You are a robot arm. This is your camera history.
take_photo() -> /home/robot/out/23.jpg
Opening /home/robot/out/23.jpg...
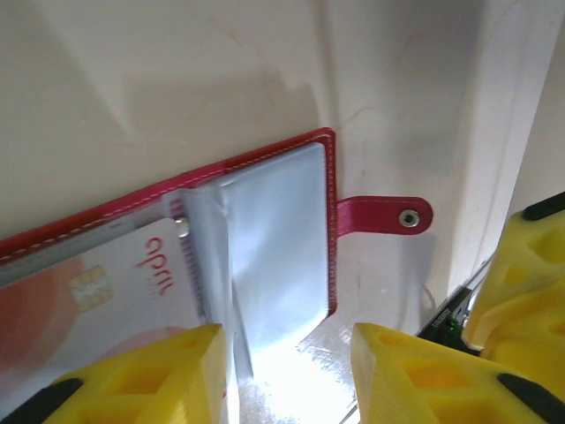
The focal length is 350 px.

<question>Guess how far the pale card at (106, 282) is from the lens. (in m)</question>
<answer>0.092 m.</answer>
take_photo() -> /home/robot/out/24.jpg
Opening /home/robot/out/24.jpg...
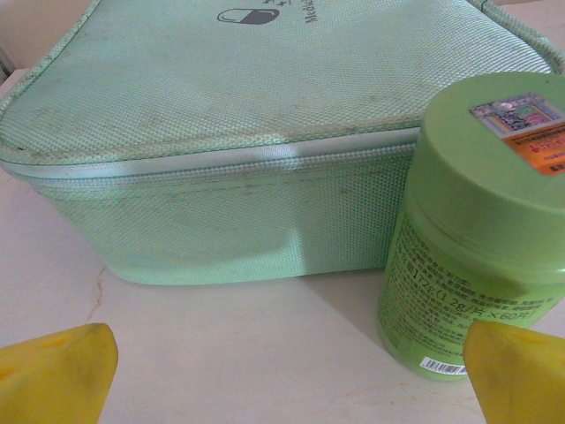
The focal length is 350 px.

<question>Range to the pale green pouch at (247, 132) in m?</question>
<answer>0.110 m.</answer>
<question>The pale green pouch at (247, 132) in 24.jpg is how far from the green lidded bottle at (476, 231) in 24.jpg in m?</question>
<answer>0.070 m.</answer>
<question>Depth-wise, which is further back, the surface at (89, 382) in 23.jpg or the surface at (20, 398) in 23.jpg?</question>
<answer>The surface at (20, 398) in 23.jpg.</answer>
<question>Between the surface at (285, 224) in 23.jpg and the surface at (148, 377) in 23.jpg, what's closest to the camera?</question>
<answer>The surface at (148, 377) in 23.jpg.</answer>
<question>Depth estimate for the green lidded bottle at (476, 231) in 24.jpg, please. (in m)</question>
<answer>0.073 m.</answer>
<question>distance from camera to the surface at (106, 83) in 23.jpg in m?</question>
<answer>0.086 m.</answer>
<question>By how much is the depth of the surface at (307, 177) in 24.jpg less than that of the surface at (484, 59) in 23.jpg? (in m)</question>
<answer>0.157 m.</answer>
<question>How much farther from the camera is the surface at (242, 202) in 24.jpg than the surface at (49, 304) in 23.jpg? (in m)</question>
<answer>0.043 m.</answer>
